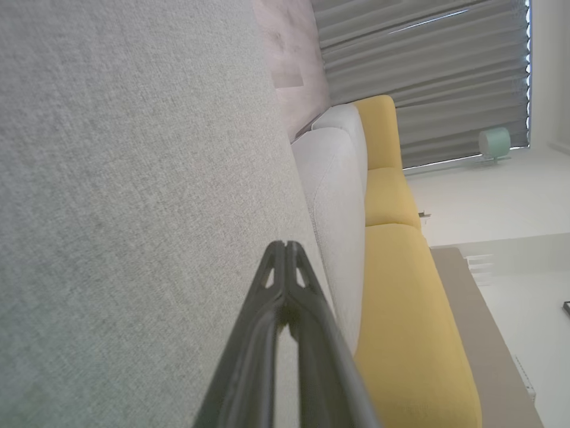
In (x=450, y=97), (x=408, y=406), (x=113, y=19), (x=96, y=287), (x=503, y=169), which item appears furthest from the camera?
(x=450, y=97)

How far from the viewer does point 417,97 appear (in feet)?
10.793

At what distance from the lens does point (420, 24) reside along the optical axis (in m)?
3.019

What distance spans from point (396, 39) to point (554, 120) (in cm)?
188.0

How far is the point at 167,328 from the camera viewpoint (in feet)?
0.501

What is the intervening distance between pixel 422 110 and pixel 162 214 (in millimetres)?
3748

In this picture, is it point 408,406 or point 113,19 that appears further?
point 408,406

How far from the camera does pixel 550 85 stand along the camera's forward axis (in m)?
2.900

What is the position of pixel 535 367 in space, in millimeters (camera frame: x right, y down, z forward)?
(1170, 715, 1276)

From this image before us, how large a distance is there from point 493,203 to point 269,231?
258.5cm

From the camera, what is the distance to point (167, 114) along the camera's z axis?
0.177 metres

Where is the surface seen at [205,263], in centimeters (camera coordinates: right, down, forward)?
(-5.2, 3.2, 18.7)

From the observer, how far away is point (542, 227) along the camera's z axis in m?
1.797

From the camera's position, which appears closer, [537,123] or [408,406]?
[408,406]

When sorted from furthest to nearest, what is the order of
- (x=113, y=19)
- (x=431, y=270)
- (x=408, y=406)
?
(x=431, y=270)
(x=408, y=406)
(x=113, y=19)

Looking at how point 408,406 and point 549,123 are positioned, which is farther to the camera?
point 549,123

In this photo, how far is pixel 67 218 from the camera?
0.116 m

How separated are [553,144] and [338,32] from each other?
261.7cm

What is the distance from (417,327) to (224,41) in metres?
1.012

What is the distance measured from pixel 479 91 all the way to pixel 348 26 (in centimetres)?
156.9

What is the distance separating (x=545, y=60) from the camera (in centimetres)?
283.2

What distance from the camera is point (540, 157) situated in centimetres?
288.9

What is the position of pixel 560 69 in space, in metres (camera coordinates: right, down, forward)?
(2.752, -1.443, 2.825)
